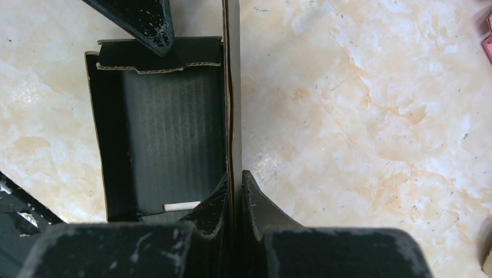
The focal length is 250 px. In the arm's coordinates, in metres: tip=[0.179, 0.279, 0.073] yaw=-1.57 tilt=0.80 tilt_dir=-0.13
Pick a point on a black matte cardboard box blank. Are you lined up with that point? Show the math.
Black matte cardboard box blank: pixel (158, 95)
Spot straight below the gripper: (231, 159)
Error right in the picture ≈ -0.056 m
Error up in the picture ≈ 0.051 m
Picture right, in the arm's axes = (cos(yaw), sin(yaw)) = (cos(-1.57), sin(-1.57)) = (0.001, -1.000)
Picture up, in the arm's axes = (-sin(yaw), cos(yaw)) = (1.000, 0.001)
Move = error right × picture right + error up × picture up = -0.056 × (0.001, -1.000) + 0.051 × (1.000, 0.001) = (0.051, 0.056) m
Target = tip + move = (0.179, 0.279) + (0.051, 0.056) = (0.230, 0.335) m
Length of the move = √(0.051² + 0.056²) = 0.076 m
Lined up (within 0.02 m)? 0.076 ≥ 0.02, so no
